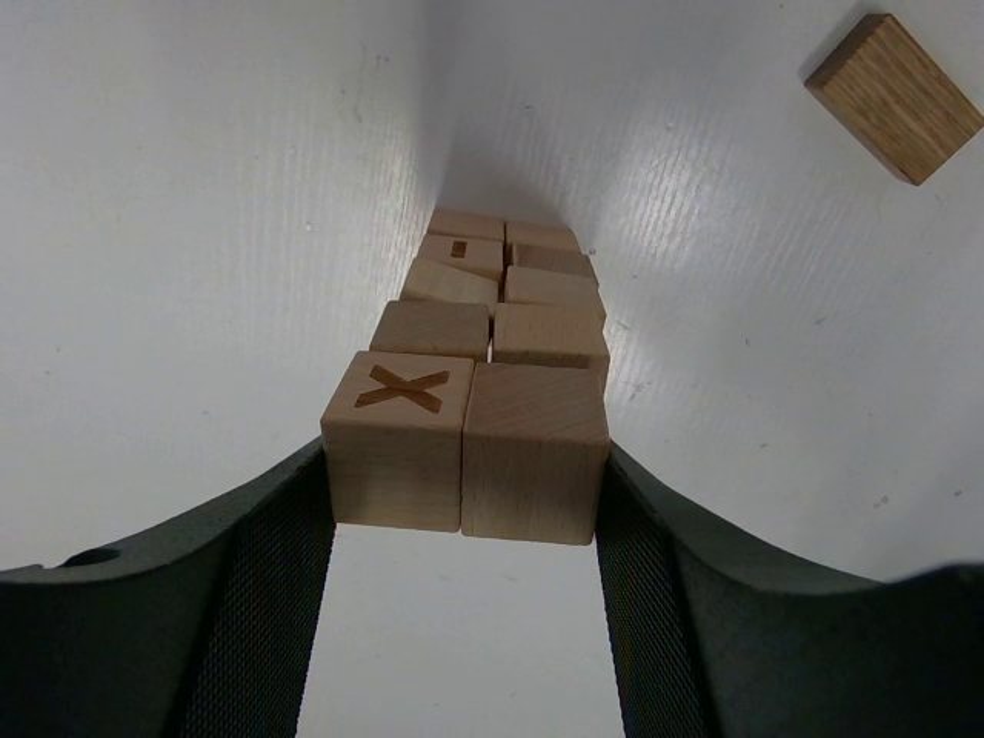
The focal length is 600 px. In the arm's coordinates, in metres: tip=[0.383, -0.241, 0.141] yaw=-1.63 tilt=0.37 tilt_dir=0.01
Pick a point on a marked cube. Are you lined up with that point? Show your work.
Marked cube: at (394, 415)
Going straight down, the gripper lands at: (465, 444)
Offset right in the picture ≈ -0.013 m
Offset up in the picture ≈ 0.018 m
Picture right, in the arm's axes = (cos(yaw), sin(yaw)) = (cos(-1.63), sin(-1.63)) = (-0.059, -0.998)
Picture up, in the arm's axes = (-sin(yaw), cos(yaw)) = (0.998, -0.059)
Move = offset right × picture right + offset up × picture up = -0.013 × (-0.059, -0.998) + 0.018 × (0.998, -0.059) = (0.019, 0.012) m
Goal = tip + move = (0.383, -0.241) + (0.019, 0.012) = (0.402, -0.229) m
Length of the move = √(0.019² + 0.012²) = 0.022 m
Lined up (within 0.02 m)? 0.022 ≥ 0.02, so no
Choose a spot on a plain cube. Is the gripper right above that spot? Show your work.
Plain cube: at (435, 329)
Going straight down, the gripper lands at: (465, 444)
Offset right in the picture ≈ -0.009 m
Offset up in the picture ≈ 0.020 m
Picture right, in the arm's axes = (cos(yaw), sin(yaw)) = (cos(-1.63), sin(-1.63)) = (-0.059, -0.998)
Picture up, in the arm's axes = (-sin(yaw), cos(yaw)) = (0.998, -0.059)
Move = offset right × picture right + offset up × picture up = -0.009 × (-0.059, -0.998) + 0.020 × (0.998, -0.059) = (0.020, 0.008) m
Goal = tip + move = (0.383, -0.241) + (0.020, 0.008) = (0.403, -0.233) m
Length of the move = √(0.020² + 0.008²) = 0.022 m
Lined up (within 0.02 m)? 0.022 ≥ 0.02, so no
